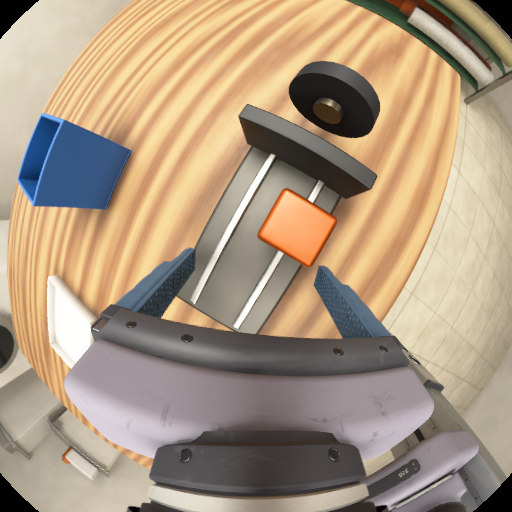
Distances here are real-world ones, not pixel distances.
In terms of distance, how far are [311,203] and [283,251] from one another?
0.05 m

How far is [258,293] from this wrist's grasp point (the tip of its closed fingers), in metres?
0.03

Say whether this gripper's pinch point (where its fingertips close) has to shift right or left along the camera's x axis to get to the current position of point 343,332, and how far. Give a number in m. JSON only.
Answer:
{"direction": "right", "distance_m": 0.062}

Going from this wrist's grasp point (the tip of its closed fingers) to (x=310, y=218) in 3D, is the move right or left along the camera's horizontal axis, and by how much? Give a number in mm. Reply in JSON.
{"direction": "right", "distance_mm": 44}

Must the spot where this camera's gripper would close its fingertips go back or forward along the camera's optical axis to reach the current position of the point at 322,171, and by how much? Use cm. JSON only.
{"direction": "back", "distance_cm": 3.7}

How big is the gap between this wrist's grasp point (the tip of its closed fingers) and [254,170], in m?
0.11

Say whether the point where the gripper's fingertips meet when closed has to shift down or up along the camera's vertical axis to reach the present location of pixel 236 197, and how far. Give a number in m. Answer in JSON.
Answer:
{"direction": "up", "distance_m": 0.077}

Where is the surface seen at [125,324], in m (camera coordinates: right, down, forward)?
(-0.051, 0.027, 0.065)

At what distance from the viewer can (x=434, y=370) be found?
107.7cm

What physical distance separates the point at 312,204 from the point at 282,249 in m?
0.04

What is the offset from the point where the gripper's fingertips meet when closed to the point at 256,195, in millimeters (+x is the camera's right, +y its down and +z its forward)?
(0, -78, 7)

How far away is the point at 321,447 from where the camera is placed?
28 mm

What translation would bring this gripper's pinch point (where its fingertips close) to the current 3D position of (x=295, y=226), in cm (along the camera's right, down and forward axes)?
(3.1, -3.6, -4.7)

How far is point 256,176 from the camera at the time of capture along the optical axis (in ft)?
0.67

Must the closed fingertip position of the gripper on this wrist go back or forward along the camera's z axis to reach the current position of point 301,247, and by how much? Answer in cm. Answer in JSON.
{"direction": "back", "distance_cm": 4.6}

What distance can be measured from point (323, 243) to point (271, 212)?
0.05 metres

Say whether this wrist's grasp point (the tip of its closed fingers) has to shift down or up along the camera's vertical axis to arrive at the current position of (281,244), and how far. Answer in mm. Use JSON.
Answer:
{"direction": "up", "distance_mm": 22}

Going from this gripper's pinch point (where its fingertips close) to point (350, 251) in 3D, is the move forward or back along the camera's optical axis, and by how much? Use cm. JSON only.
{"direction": "forward", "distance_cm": 2.3}

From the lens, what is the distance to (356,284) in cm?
23.6

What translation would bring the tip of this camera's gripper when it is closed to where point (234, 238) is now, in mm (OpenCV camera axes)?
(-24, -32, 15)
